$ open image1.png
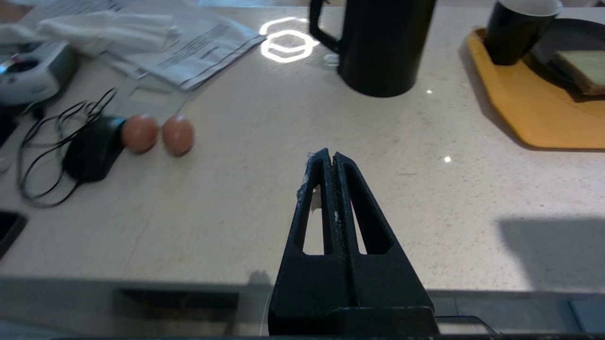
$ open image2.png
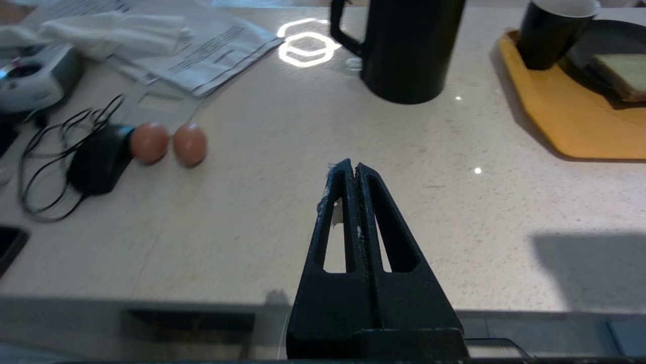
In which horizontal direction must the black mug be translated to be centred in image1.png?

left

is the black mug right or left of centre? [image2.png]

right

